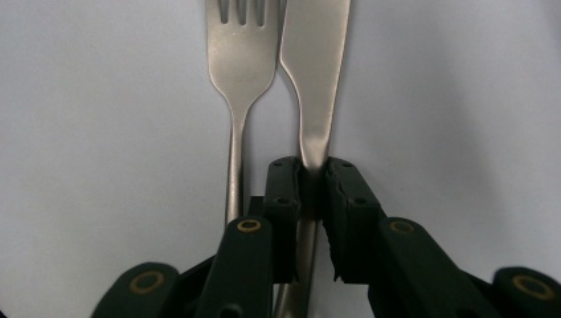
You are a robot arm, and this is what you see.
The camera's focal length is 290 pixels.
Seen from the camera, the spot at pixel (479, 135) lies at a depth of 0.10 meters.
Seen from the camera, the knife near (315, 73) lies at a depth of 0.08 meters.
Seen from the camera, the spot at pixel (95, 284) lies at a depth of 0.11 meters.
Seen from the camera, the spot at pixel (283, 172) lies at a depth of 0.08 meters.
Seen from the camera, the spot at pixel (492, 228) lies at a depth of 0.11 meters.
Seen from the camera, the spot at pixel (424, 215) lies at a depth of 0.11 meters.
